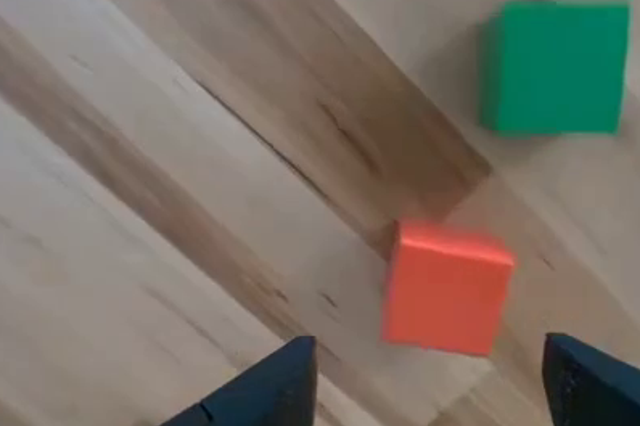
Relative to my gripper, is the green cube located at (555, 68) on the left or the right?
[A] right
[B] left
A
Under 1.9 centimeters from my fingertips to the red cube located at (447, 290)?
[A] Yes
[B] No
B
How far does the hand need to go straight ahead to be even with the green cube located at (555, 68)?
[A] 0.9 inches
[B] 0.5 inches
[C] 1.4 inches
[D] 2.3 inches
C
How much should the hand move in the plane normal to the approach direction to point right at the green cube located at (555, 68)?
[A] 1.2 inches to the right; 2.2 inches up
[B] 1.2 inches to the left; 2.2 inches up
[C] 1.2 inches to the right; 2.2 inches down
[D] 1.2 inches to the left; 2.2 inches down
A
